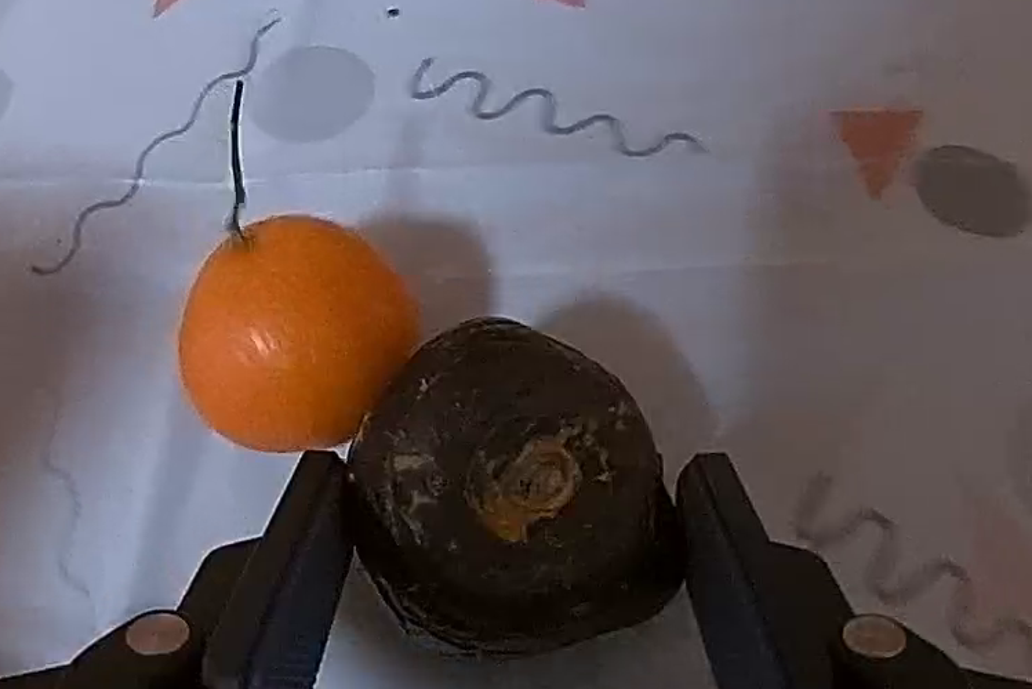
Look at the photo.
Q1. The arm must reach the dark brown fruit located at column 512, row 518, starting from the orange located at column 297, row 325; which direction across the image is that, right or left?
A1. right

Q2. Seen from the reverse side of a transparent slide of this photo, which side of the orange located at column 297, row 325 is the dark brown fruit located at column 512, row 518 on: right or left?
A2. left

